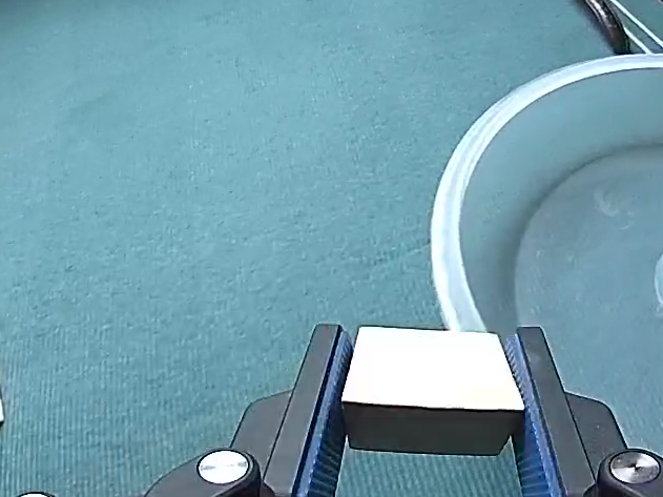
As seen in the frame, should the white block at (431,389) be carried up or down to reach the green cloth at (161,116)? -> Up
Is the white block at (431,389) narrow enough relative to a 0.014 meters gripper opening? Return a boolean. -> False
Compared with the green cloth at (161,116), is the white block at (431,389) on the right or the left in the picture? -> Right
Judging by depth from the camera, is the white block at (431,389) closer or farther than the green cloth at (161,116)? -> Closer
